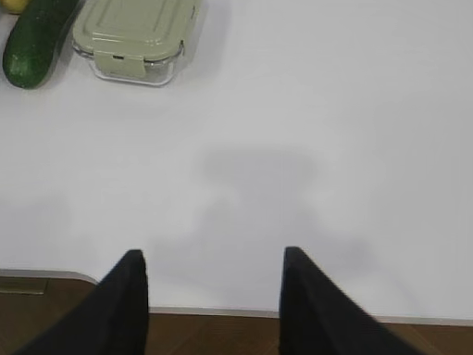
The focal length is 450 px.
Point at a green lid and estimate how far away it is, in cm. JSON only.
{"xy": [134, 20], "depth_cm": 41.4}
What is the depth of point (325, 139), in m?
0.423
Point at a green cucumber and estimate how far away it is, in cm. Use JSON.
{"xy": [33, 43], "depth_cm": 42.9}
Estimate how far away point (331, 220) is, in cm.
37.9
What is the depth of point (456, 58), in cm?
48.2
